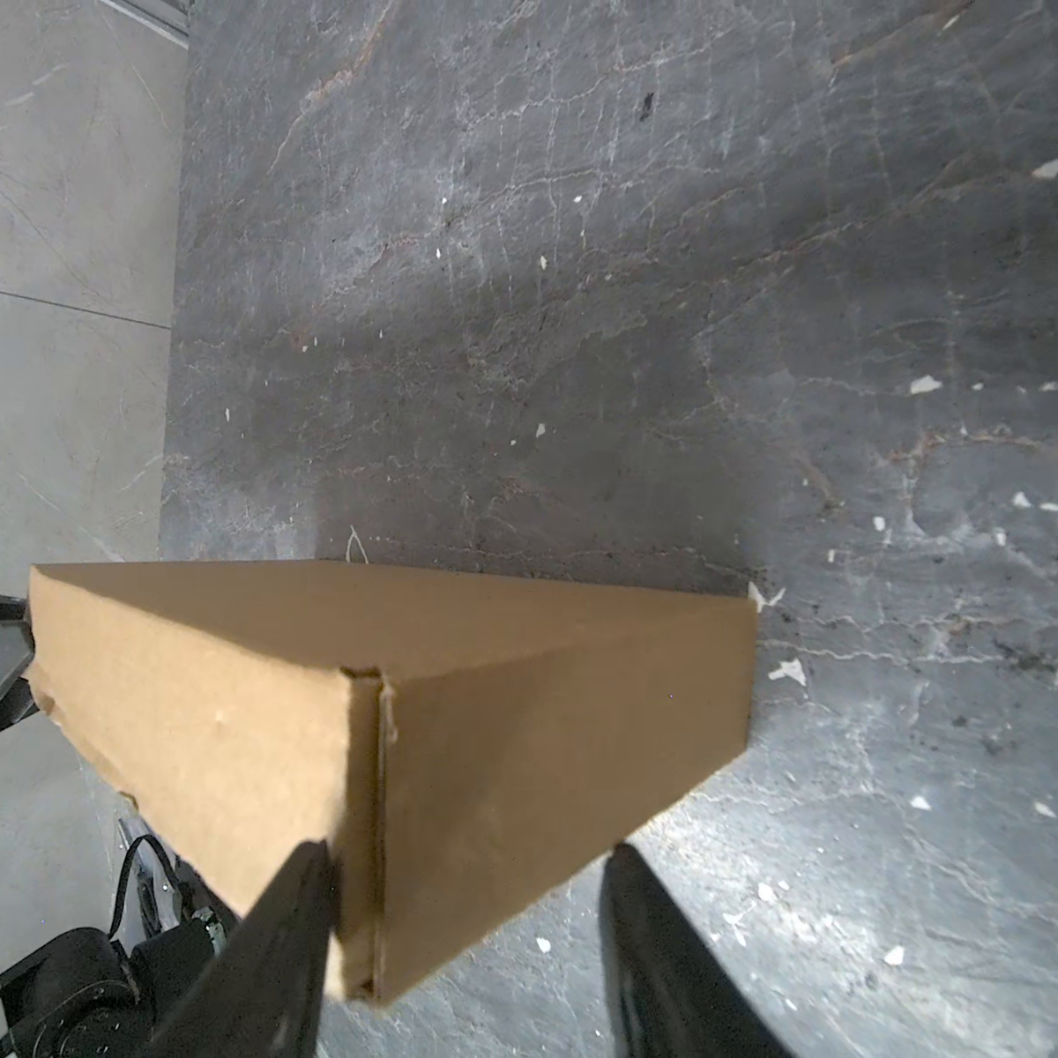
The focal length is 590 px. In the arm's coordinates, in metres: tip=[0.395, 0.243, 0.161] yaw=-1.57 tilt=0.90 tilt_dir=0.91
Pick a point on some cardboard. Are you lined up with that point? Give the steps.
Cardboard: at (466, 725)
Spot straight below the gripper: (770, 698)
Offset right in the picture ~ -0.006 m
Offset up in the picture ~ 0.019 m, after correcting for the viewing angle (in raw pixels, the point is below the landing spot)
Picture right, in the arm's axes = (cos(yaw), sin(yaw)) = (cos(-1.57), sin(-1.57)) = (0.001, -1.000)
Picture up, in the arm's axes = (-sin(yaw), cos(yaw)) = (1.000, 0.001)
Move = offset right * picture right + offset up * picture up = -0.006 * (0.001, -1.000) + 0.019 * (1.000, 0.001) = (0.019, 0.006) m
New position = tip + move = (0.395, 0.243) + (0.019, 0.006) = (0.414, 0.249) m
Distance to move = sqrt(0.019**2 + 0.006**2) = 0.01992 m
Lined up (within 0.02 m)? 0.01992 < 0.02, so yes
